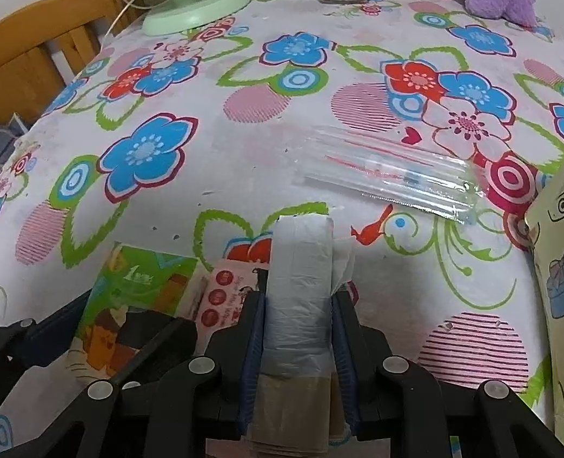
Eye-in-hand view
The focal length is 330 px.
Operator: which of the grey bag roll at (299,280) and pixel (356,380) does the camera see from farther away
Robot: The grey bag roll at (299,280).
